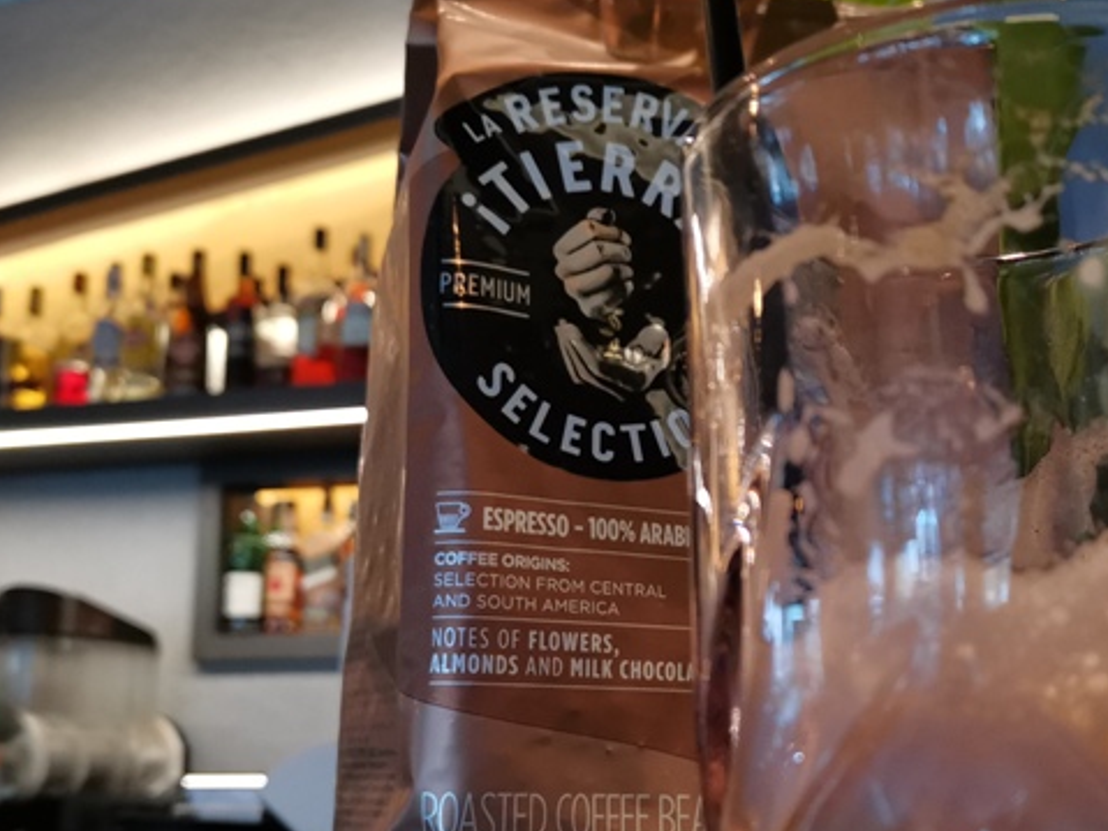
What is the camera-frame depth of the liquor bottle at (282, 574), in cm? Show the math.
Edge pixels: (285, 500), (282, 633)
Real span across the line of sight: about 30.8 cm
Span in pixels = sqrt((285 - 282)^2 + (633 - 500)^2) = 133 px
Focal length: about 1390 px
Depth = focal length * real span / span in pixels = 1390 * 30.8 / 133 = 321.9 cm
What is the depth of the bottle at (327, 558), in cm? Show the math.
Edge pixels: (331, 484), (322, 632)
Real span across the line of sight: about 31.7 cm
Span in pixels = sqrt((331 - 322)^2 + (632 - 484)^2) = 148 px
Depth = focal length * real span / span in pixels = 1390 * 31.7 / 148 = 297.7 cm
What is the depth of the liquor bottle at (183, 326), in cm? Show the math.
Edge pixels: (192, 272), (184, 394)
Real span across the line of sight: about 26.4 cm
Span in pixels = sqrt((192 - 184)^2 + (394 - 272)^2) = 122 px
Depth = focal length * real span / span in pixels = 1390 * 26.4 / 122 = 300.8 cm
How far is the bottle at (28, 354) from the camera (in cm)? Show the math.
Edge pixels: (32, 286), (32, 409)
Real span across the line of sight: about 26.1 cm
Span in pixels = 409 - 286 = 123 px
Depth = focal length * real span / span in pixels = 1390 * 26.1 / 123 = 295.0 cm
